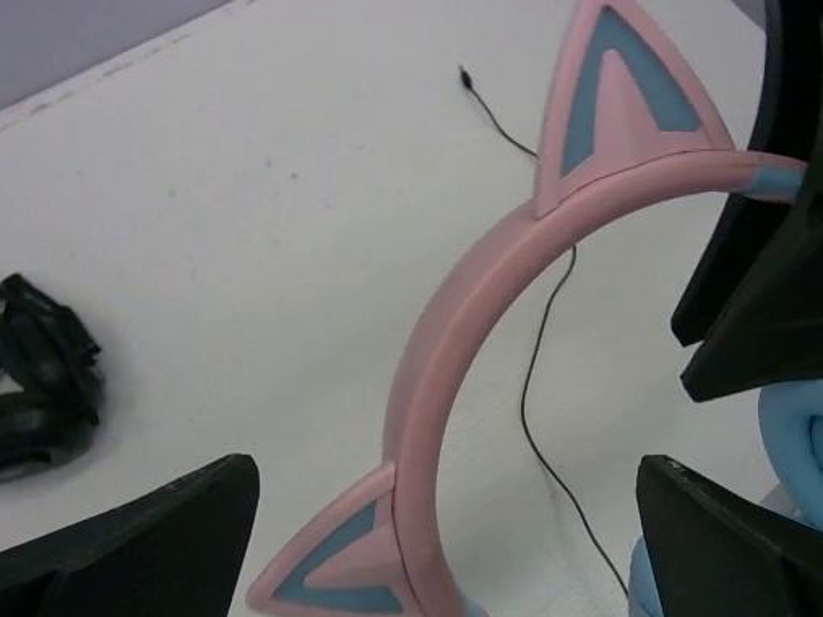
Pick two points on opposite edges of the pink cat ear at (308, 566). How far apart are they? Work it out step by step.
True span ≈ 3.4 cm
Endpoints: (259, 578), (398, 547)
Span in pixels = √((398 - 259)² + (578 - 547)²) = 142 px
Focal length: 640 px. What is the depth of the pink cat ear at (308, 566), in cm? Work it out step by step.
Depth = focal length × true span / span in pixels = 640 × 3.4 / 142 = 15.3 cm
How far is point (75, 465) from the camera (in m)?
0.481
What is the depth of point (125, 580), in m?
0.094
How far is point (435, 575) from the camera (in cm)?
16.2
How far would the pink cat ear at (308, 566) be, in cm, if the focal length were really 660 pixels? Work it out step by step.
Depth = focal length × true span / span in pixels = 660 × 3.4 / 142 = 15.8 cm
